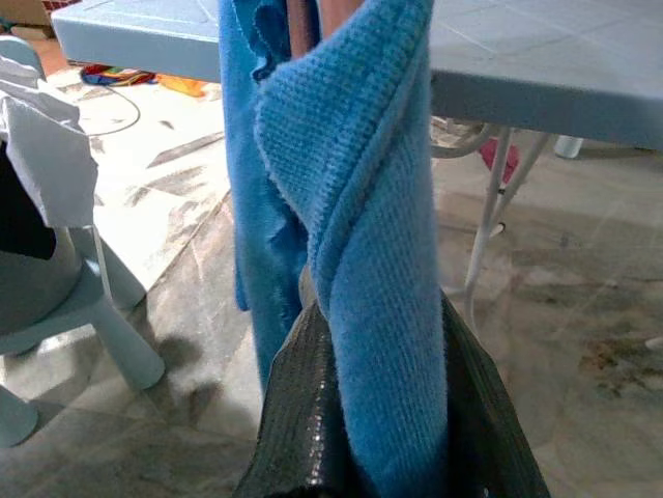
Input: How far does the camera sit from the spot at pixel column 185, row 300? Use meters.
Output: 1.116 meters
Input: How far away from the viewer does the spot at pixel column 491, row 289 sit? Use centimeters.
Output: 113.4 centimeters
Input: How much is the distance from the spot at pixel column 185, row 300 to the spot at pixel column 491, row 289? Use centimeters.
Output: 81.6 centimeters
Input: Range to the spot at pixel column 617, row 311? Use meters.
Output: 1.091 meters
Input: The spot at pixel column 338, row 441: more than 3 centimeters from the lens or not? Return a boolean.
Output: true
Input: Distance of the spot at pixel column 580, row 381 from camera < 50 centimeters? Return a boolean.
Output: false
